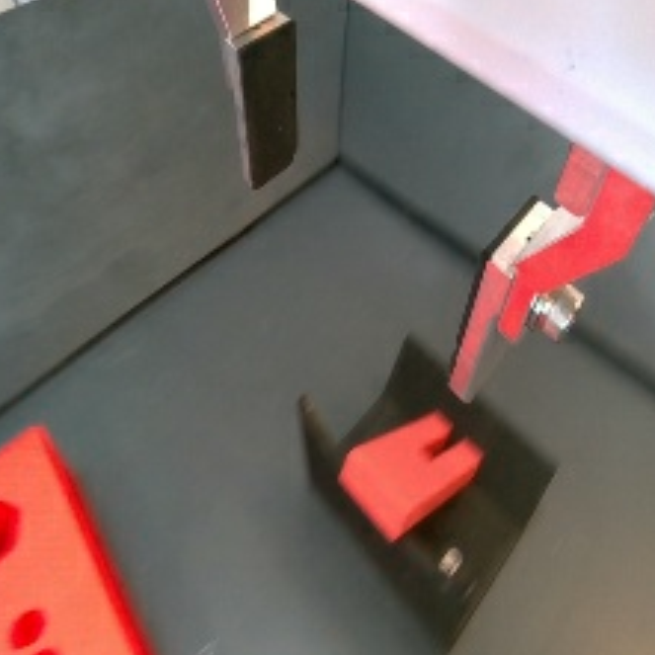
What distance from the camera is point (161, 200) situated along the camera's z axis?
0.431 metres

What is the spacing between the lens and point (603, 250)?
3.47 inches

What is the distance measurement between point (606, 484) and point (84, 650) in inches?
12.83

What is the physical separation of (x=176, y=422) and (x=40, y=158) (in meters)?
0.204

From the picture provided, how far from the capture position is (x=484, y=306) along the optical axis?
0.110 metres

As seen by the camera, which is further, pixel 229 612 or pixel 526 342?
pixel 526 342

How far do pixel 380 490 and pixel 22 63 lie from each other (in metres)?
0.388

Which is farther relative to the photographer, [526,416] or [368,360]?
[368,360]

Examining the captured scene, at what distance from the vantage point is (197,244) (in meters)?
0.445

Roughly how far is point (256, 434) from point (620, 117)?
0.311 meters

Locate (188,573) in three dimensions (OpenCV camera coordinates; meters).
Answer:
(-0.090, 0.120, 0.296)

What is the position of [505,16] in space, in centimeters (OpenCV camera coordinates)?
(2.8, -3.7, 7.3)

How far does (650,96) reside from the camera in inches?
2.44

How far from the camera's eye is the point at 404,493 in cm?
23.9

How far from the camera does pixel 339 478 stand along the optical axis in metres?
0.272

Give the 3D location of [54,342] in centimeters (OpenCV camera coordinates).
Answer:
(-22.9, 0.9, 38.8)

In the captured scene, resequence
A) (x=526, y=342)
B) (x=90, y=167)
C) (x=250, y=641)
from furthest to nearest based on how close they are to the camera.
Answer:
(x=90, y=167)
(x=526, y=342)
(x=250, y=641)

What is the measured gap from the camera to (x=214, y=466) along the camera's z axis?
33.6cm

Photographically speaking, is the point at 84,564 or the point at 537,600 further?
the point at 537,600

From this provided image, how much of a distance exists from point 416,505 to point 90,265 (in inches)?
12.63

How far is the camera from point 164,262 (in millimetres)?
431

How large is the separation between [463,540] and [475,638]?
0.043 m

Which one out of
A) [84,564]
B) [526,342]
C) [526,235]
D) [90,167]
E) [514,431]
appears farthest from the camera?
[90,167]
